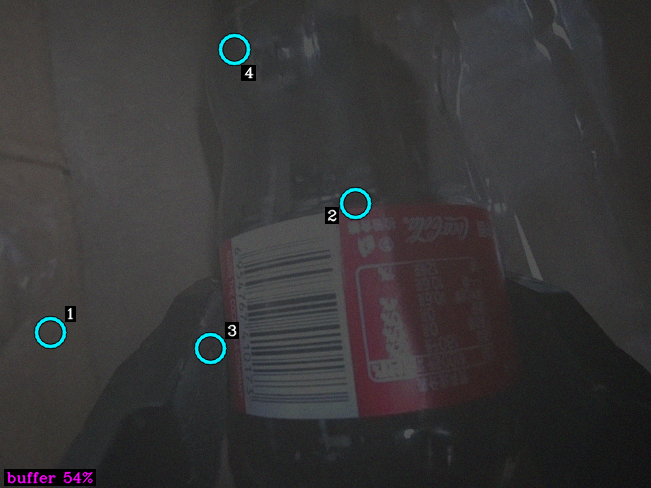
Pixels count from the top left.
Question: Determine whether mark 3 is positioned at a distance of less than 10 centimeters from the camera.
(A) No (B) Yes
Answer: (B) Yes

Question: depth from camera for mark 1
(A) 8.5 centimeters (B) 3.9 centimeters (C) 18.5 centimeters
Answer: (A) 8.5 centimeters

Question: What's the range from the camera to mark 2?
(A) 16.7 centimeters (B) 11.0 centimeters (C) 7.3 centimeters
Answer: (C) 7.3 centimeters

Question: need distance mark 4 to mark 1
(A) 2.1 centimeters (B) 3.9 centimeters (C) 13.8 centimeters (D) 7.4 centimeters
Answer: (D) 7.4 centimeters

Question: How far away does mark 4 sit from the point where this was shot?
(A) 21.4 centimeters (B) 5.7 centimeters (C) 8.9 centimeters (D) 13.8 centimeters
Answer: (C) 8.9 centimeters

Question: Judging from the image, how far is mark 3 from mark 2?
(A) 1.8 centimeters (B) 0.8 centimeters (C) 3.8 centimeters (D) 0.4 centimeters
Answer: (C) 3.8 centimeters

